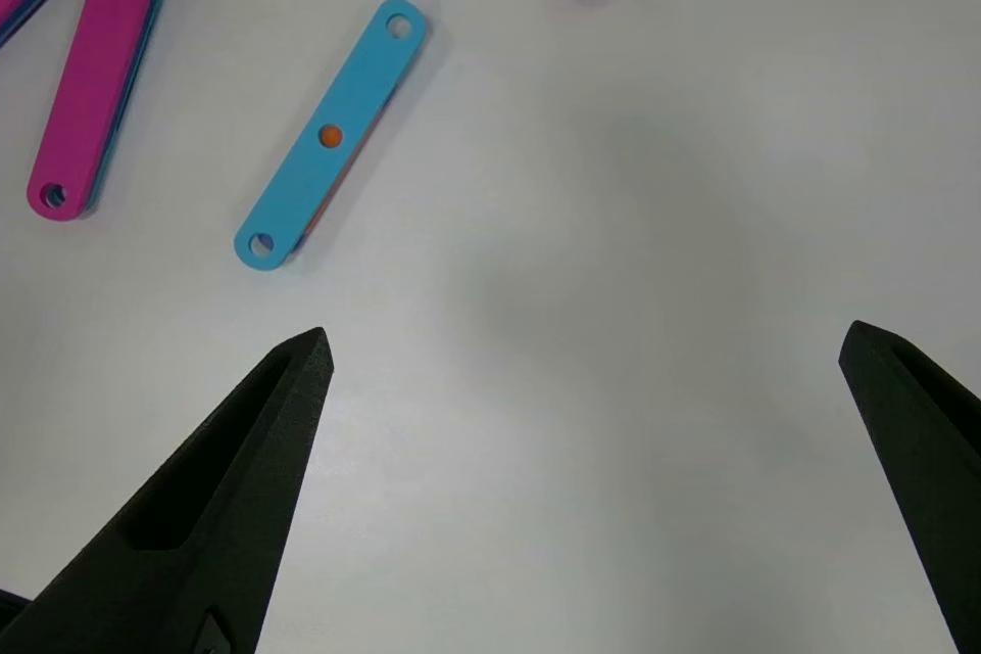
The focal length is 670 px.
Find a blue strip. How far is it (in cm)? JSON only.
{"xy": [383, 54], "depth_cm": 25.8}
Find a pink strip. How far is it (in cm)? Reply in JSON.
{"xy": [65, 170], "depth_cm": 25.0}
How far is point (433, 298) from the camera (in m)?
0.279
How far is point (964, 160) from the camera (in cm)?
29.8
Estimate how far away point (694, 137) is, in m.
0.285
